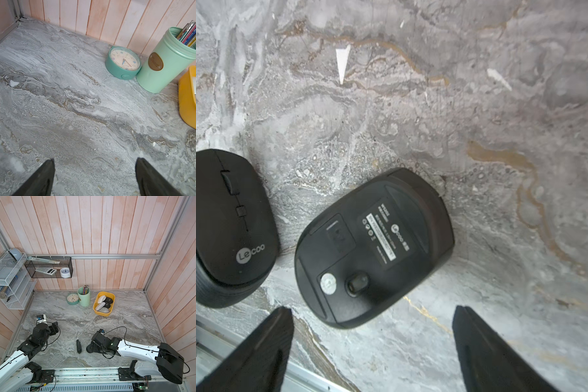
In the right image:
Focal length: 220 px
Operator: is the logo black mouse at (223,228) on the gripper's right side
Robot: no
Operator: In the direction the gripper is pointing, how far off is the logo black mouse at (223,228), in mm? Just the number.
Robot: 49
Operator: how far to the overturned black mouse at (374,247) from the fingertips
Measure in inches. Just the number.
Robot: 1.1
